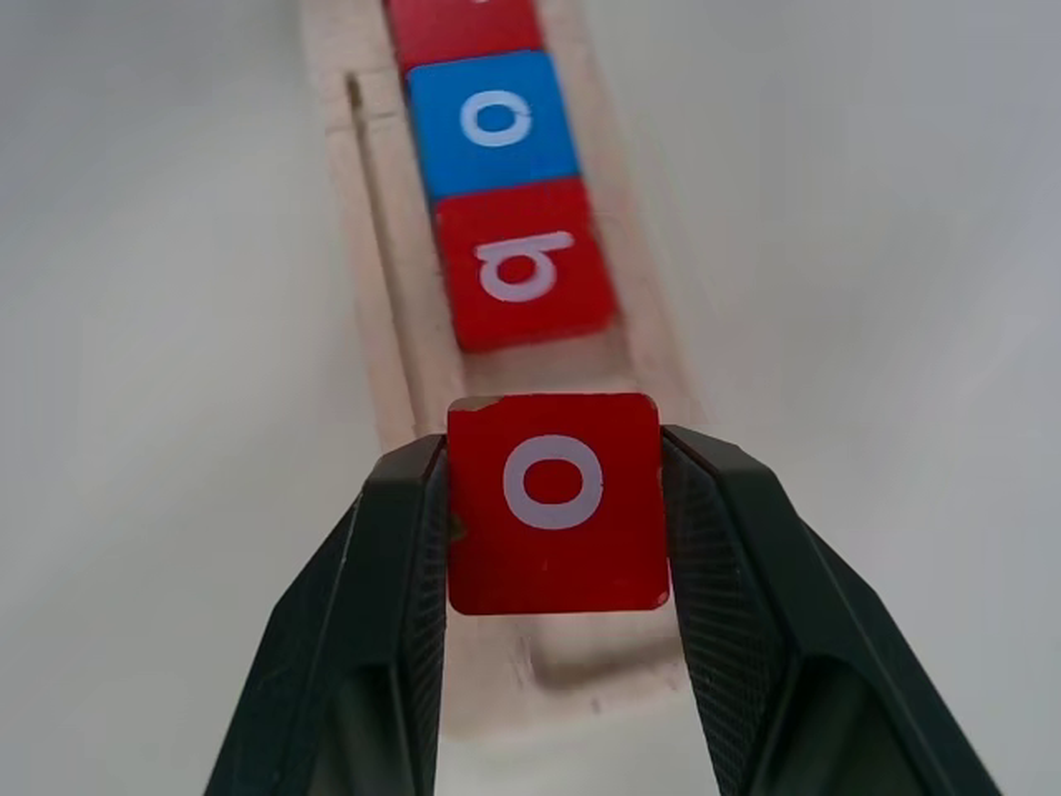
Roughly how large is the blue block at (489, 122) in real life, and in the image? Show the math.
Actual size: about 2.9 cm
Endpoints: (416, 136), (563, 109)
Apparent size = sqrt((563 - 416)^2 + (136 - 109)^2) = 149 px
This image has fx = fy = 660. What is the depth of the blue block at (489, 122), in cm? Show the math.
Distance = focal length * actual size / apparent size = 660 * 2.9 / 149 = 12.8 cm
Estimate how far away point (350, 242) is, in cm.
12.7
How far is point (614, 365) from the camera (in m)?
0.123
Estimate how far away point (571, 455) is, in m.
0.095
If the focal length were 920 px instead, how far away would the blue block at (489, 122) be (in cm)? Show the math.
Distance = focal length * actual size / apparent size = 920 * 2.9 / 149 = 17.9 cm
